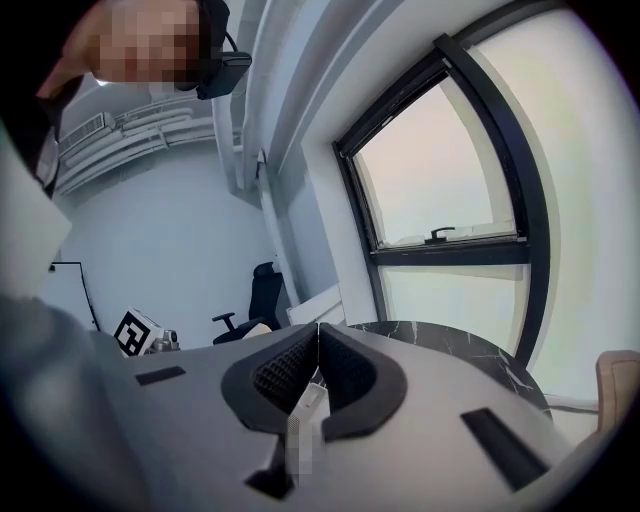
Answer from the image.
**Question:** Between the surface at [249, 156] and the surface at [196, 170], which is at greater depth? Tell me briefly.
**Answer:** the surface at [196, 170]

**Question:** How far back from the lens is the surface at [292, 196], in metres? Tell me briefly.
**Answer:** Somewhere near 1.3 m.

**Question:** So how far away from us is the surface at [236, 155] in this picture, in metres? Tell me briefly.
**Answer:** Close to 1.3 m.

**Question:** So how far away from us is the surface at [184, 195] in this picture, in metres? Tell me briefly.
**Answer:** Around 1.4 m.

**Question:** What's the depth of the surface at [286, 197] in this frame, in metres? Tell me briefly.
**Answer:** 1.5 m, roughly.

**Question:** Could you estimate how far the surface at [303, 259] is from the camera, in metres? Tell me briefly.
**Answer:** Estimated at 1.5 m.

